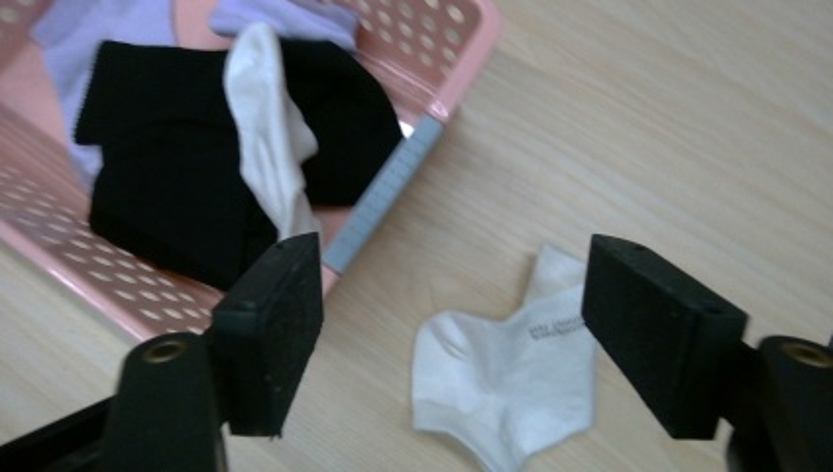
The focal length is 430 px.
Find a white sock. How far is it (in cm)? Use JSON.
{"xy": [272, 148], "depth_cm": 20.7}
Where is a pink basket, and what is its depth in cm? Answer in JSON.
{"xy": [411, 162], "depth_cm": 18.3}
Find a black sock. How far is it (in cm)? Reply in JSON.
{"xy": [167, 148], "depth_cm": 24.1}
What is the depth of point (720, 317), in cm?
6.5
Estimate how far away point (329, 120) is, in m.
0.265
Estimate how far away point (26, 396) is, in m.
0.244
